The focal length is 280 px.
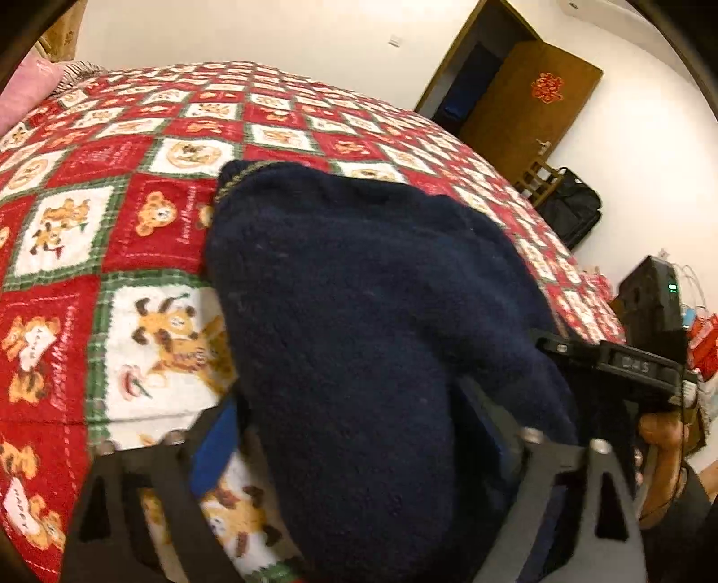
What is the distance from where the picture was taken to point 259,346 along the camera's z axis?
94 mm

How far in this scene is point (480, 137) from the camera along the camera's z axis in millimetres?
2139

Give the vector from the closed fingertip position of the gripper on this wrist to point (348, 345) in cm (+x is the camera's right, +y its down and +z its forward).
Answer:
(-0.1, -2.1, -3.5)

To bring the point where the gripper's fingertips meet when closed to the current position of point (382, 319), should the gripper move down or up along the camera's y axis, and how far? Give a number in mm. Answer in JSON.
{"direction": "up", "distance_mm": 30}

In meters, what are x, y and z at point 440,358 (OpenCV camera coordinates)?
(0.038, 0.022, 0.111)

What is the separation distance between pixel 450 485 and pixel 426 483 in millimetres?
13

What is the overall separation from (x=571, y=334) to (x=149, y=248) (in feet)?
0.980

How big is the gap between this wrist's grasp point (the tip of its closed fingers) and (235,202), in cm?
11.3

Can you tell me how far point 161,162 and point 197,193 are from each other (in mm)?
69

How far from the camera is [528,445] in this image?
0.064m

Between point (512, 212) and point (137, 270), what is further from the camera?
point (512, 212)

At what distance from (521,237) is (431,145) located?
36.9cm

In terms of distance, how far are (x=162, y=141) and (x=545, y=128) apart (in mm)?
2673

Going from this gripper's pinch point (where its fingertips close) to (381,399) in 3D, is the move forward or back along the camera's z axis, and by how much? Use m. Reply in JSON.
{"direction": "back", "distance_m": 0.042}

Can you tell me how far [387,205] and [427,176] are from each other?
264 millimetres

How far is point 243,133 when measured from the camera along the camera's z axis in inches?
10.41

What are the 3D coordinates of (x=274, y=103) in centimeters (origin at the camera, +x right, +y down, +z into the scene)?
(-14.2, -37.5, 39.2)

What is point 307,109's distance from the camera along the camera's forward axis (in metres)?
0.435

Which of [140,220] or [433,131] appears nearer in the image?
[140,220]

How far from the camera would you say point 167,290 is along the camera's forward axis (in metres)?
0.119

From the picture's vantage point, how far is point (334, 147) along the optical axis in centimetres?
33.1

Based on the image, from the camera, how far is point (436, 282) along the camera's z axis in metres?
0.121

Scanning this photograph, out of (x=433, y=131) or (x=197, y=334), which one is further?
(x=433, y=131)

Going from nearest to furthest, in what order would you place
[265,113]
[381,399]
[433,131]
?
[381,399] < [265,113] < [433,131]

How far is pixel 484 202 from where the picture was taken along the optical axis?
0.441 metres

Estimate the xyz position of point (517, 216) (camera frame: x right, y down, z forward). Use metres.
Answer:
(0.377, -0.203, 0.516)

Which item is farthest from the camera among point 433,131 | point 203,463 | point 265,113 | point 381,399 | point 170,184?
point 433,131
